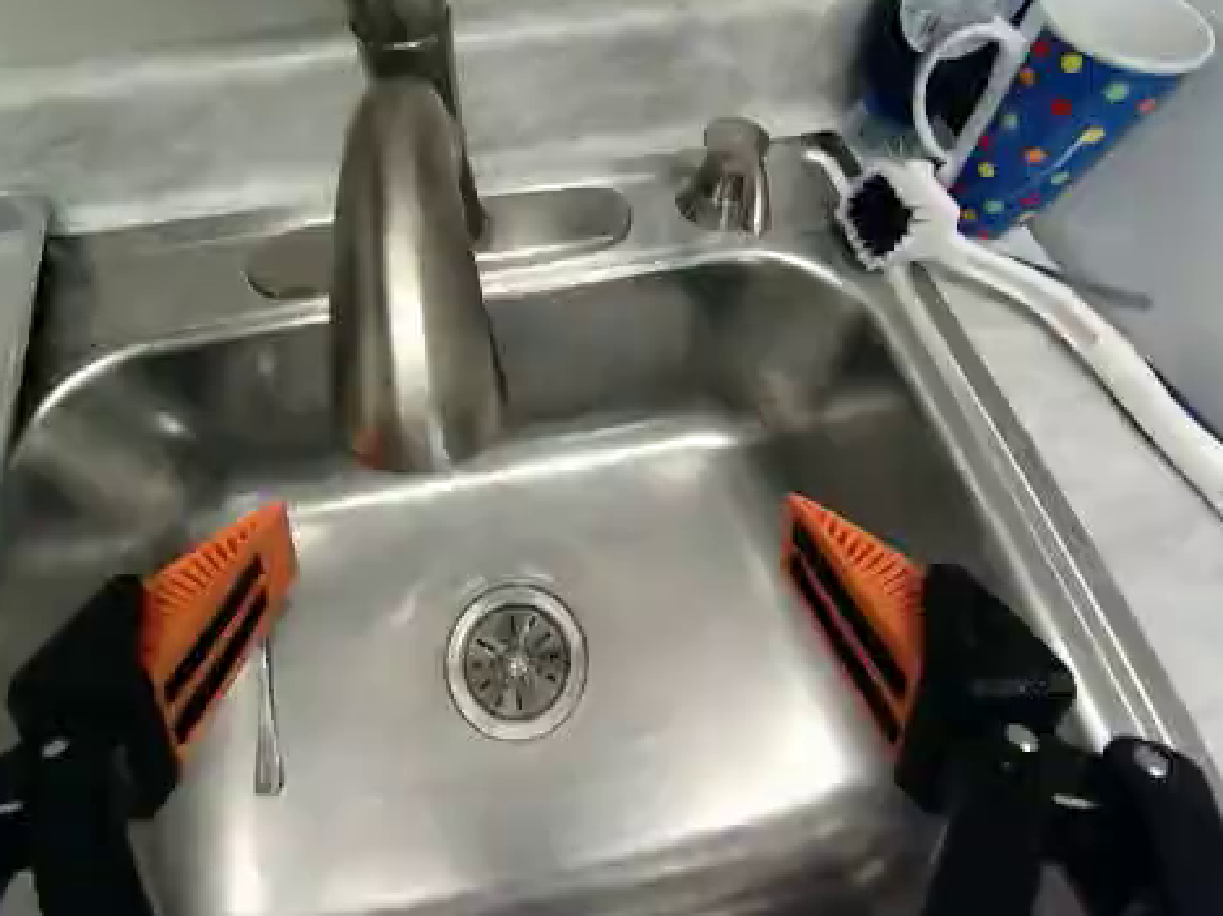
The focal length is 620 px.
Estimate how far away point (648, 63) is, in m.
0.434
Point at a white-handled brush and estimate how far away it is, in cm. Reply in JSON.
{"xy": [1099, 345], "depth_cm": 37.2}
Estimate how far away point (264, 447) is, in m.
0.504
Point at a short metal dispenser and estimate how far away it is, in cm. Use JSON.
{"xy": [734, 183], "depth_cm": 41.7}
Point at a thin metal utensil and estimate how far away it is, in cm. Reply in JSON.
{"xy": [269, 732], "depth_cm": 47.9}
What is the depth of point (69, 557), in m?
0.378
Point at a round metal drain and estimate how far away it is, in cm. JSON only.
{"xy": [517, 661], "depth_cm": 50.8}
